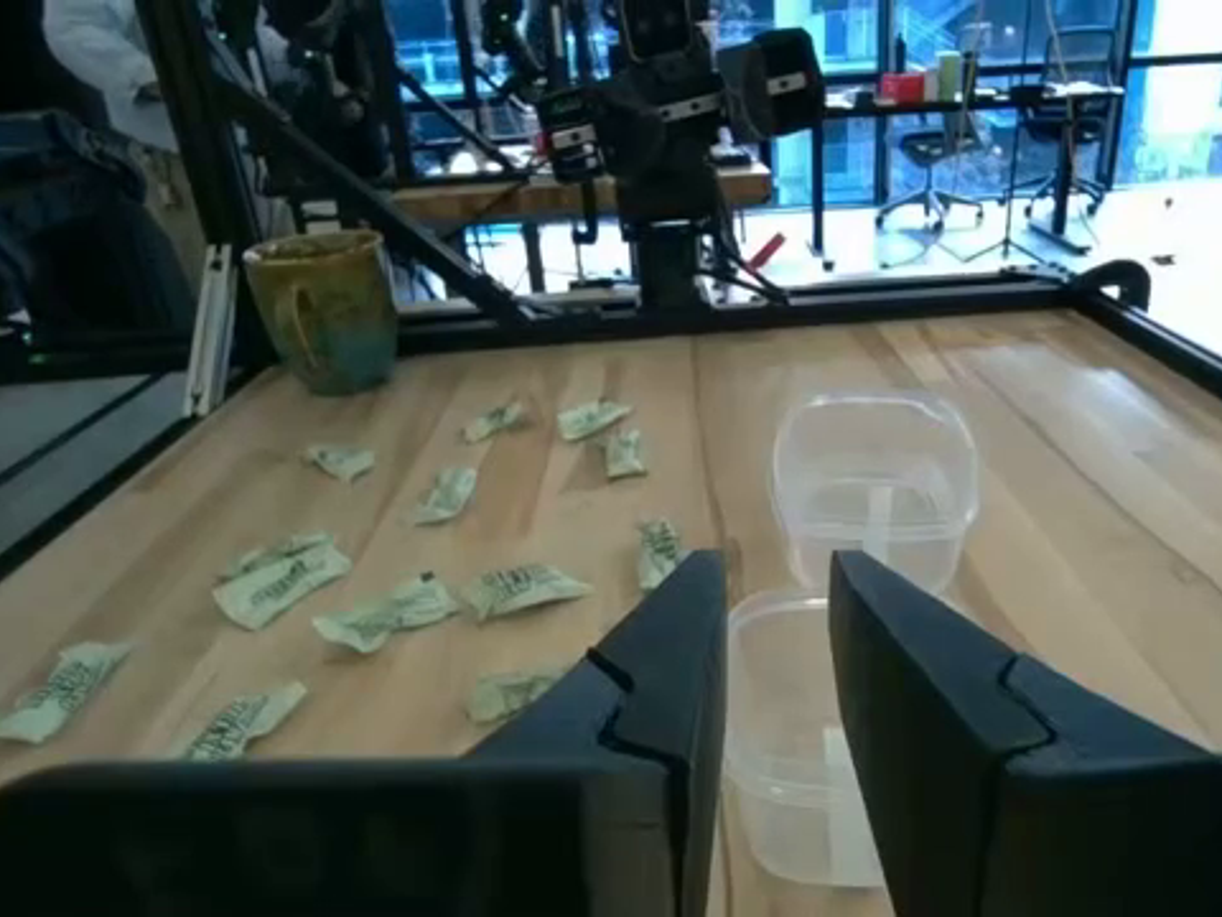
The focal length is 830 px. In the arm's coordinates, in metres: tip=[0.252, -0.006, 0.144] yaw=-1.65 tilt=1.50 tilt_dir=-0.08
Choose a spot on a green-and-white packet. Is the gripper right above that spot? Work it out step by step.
Green-and-white packet: pixel (39, 714)
Spot straight below the gripper: below the picture
Error right in the picture ≈ -0.291 m
Error up in the picture ≈ 0.161 m
Picture right, in the arm's axes = (cos(yaw), sin(yaw)) = (cos(-1.65), sin(-1.65)) = (-0.079, -0.997)
Picture up, in the arm's axes = (-sin(yaw), cos(yaw)) = (0.997, -0.079)
Move = error right × picture right + error up × picture up = -0.291 × (-0.079, -0.997) + 0.161 × (0.997, -0.079) = (0.184, 0.277) m
Goal = tip + move = (0.252, -0.006) + (0.184, 0.277) = (0.436, 0.271) m
Distance to move = √(0.184² + 0.277²) = 0.333 m
Lined up (within 0.02 m)? 0.333 ≥ 0.02, so no
